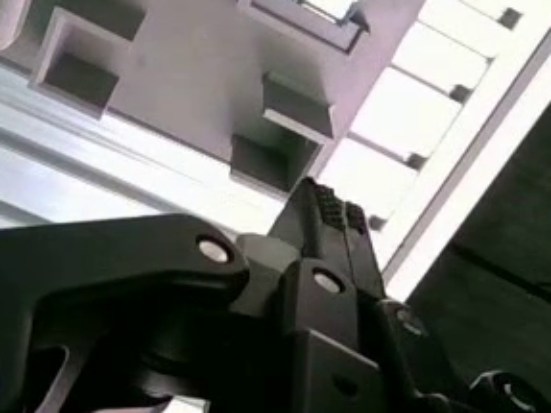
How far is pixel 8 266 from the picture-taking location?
0.300ft

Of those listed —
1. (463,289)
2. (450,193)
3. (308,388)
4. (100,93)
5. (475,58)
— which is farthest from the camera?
(463,289)

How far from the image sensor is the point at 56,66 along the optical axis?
1.102 ft

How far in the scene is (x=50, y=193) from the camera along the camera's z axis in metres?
0.397

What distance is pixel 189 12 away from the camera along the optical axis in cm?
34.7

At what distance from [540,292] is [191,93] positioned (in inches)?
45.49

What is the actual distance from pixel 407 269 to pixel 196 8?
0.590ft

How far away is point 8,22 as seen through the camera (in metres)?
0.209

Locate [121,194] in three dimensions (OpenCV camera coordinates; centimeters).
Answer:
(-8.0, -0.5, 39.9)

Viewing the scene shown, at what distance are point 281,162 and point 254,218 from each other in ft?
0.156

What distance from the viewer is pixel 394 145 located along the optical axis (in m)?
0.387

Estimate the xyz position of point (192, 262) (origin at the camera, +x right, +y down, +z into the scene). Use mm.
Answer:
(-12, 8, 111)

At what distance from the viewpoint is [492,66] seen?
0.367 metres

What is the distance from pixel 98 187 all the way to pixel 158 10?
100 millimetres

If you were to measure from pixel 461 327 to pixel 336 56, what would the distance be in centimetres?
122.9

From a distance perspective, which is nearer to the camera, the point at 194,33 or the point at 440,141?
the point at 194,33

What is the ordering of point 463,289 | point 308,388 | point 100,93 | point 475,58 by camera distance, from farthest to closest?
point 463,289 > point 475,58 > point 100,93 > point 308,388

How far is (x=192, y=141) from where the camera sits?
1.241ft

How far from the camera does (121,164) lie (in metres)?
0.390

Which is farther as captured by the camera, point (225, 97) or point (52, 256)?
point (225, 97)

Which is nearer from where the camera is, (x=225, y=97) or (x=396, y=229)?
(x=225, y=97)

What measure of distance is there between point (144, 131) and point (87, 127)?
0.028 metres

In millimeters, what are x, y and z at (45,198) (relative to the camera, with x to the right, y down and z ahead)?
(-121, -4, 399)
